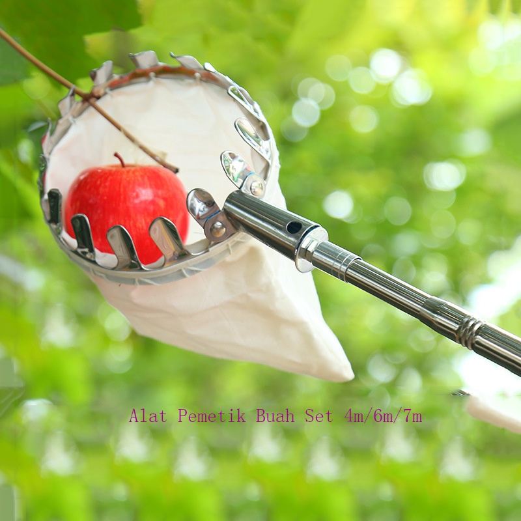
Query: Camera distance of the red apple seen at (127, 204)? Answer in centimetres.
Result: 51.1 centimetres
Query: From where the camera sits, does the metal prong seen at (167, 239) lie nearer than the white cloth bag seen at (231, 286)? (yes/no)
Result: yes
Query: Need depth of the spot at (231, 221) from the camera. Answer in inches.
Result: 17.9 inches
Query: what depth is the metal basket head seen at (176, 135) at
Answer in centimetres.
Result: 56.9 centimetres
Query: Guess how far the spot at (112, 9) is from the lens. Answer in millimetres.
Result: 678 millimetres
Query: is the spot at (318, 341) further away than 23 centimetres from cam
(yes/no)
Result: yes
